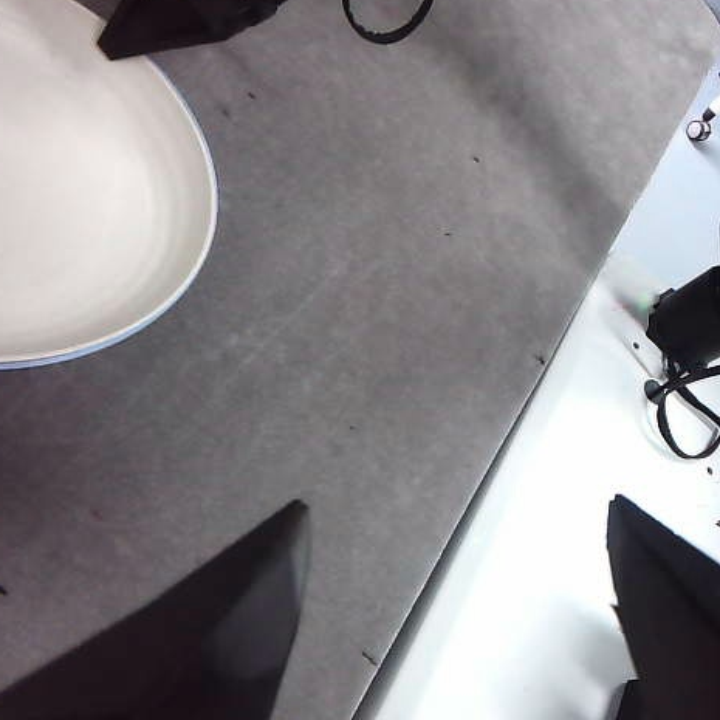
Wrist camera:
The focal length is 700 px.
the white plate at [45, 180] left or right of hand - left
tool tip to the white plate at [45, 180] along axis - 230 mm
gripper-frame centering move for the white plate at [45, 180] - left by 194 mm, then up by 30 mm
